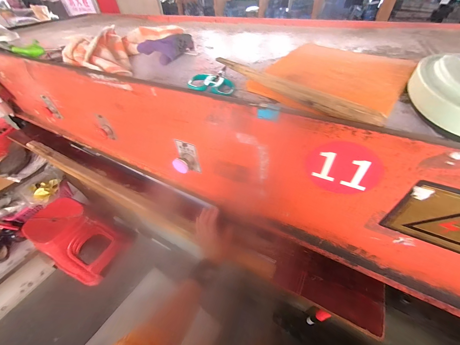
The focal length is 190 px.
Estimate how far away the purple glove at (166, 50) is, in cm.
49.2
